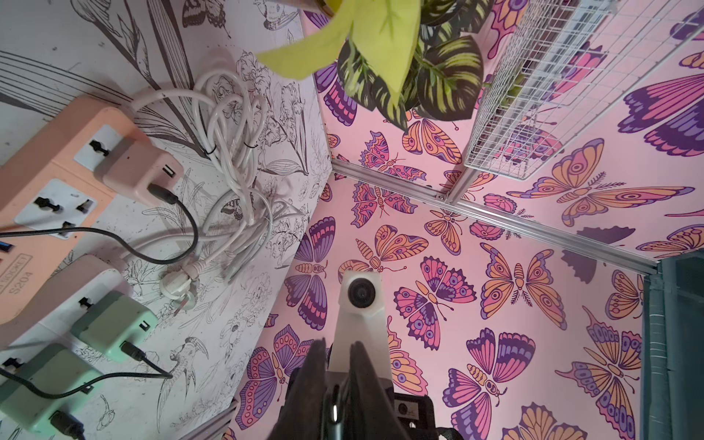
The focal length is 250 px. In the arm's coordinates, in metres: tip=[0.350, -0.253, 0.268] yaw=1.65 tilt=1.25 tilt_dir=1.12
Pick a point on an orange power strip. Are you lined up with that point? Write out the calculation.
Orange power strip: at (49, 171)
Going straight down, the gripper lands: left of the image
Gap right in the image ~ 0.029 m
Gap up in the image ~ -0.015 m
Image right, in the arm's axes = (cos(yaw), sin(yaw)) = (cos(1.65), sin(1.65)) = (-0.079, 0.997)
Image up, in the arm's axes = (-sin(yaw), cos(yaw)) = (-0.997, -0.079)
Move = gap right * image right + gap up * image up = 0.029 * (-0.079, 0.997) + (-0.015) * (-0.997, -0.079) = (0.013, 0.030) m
Goal = tip + move = (0.350, -0.253) + (0.013, 0.030) = (0.363, -0.223) m
Length of the move = sqrt(0.013**2 + 0.030**2) = 0.033 m
Lined up (within 0.02 m)? 0.033 >= 0.02, so no
